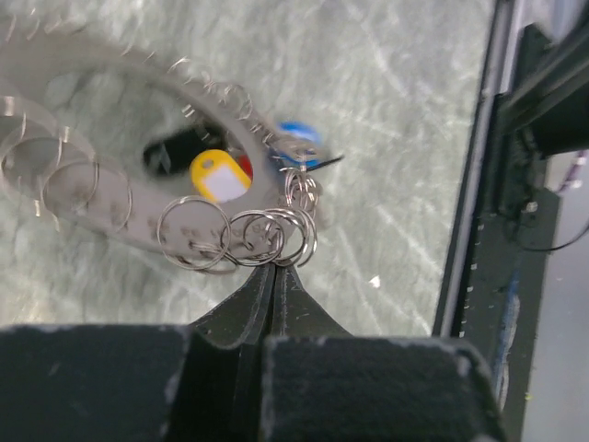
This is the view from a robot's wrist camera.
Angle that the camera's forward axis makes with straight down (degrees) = 28°
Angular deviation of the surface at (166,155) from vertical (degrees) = 61°
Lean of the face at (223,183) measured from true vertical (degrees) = 89°
